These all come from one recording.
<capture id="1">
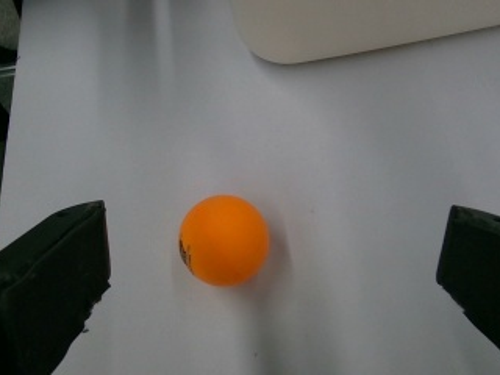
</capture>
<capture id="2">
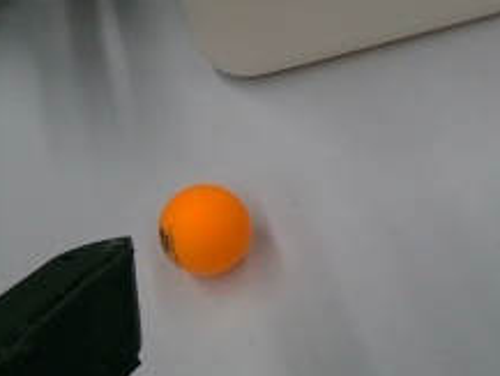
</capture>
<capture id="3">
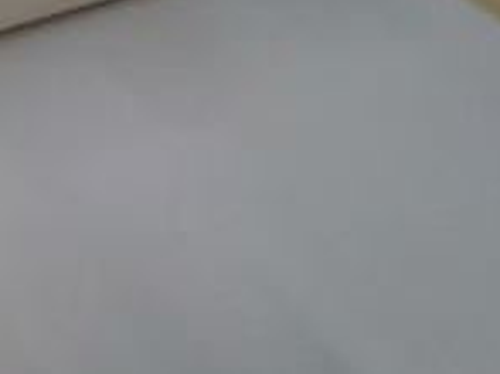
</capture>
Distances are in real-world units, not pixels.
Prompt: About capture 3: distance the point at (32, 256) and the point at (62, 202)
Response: 0.030 m

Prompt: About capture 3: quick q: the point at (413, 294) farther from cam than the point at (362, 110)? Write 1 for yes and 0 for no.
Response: 0

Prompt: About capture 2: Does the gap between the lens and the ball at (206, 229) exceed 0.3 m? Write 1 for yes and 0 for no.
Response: 0

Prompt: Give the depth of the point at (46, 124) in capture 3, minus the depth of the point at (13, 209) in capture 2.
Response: 0.043 m

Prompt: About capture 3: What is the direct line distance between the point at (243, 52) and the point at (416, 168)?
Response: 0.102 m

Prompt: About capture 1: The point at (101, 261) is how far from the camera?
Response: 0.081 m

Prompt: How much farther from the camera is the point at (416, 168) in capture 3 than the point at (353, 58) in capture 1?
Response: 0.131 m

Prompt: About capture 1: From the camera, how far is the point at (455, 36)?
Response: 0.210 m

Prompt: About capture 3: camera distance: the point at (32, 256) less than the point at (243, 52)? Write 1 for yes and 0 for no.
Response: 1

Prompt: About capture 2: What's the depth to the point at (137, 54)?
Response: 0.337 m

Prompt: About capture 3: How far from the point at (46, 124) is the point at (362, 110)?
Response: 0.146 m

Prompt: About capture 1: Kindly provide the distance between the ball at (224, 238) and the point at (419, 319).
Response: 0.095 m

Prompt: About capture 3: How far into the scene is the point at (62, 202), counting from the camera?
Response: 0.288 m

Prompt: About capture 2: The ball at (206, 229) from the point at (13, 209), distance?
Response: 0.119 m

